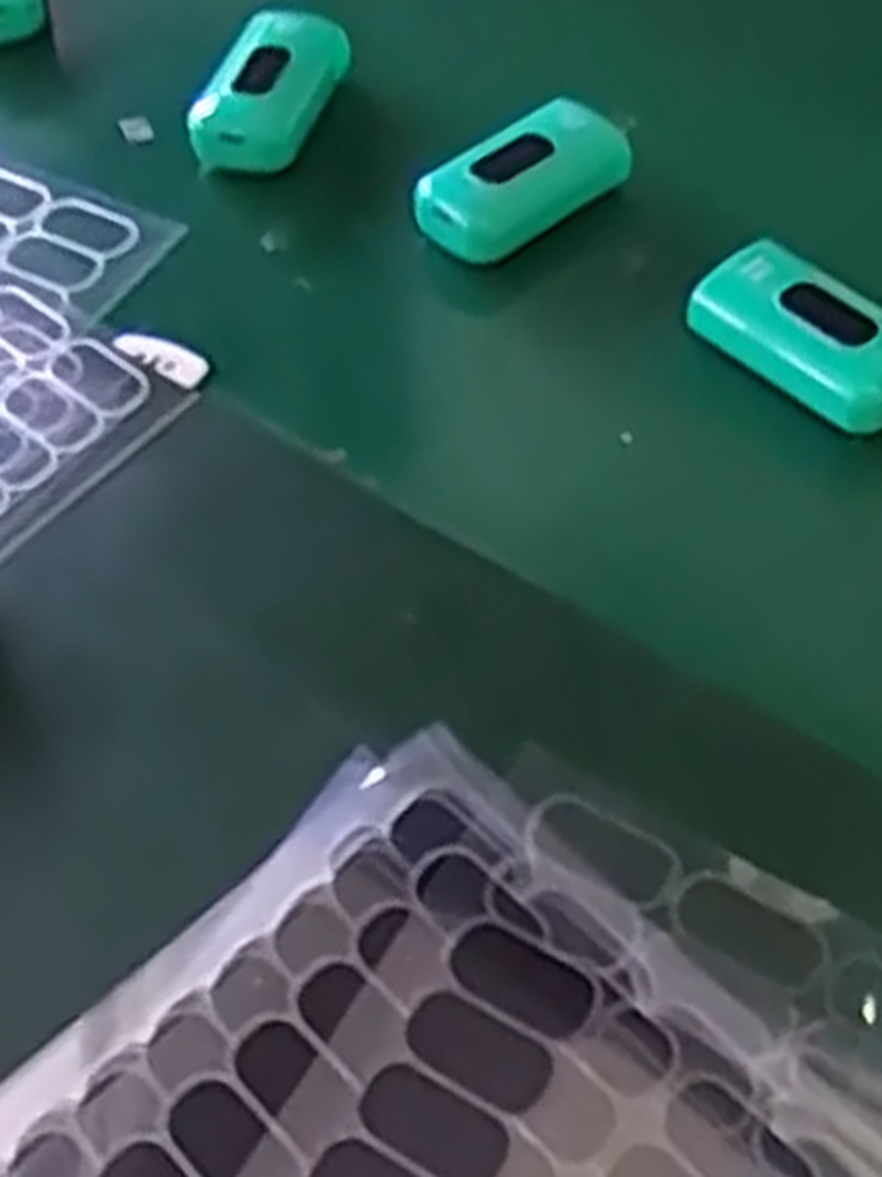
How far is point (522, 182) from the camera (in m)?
0.471
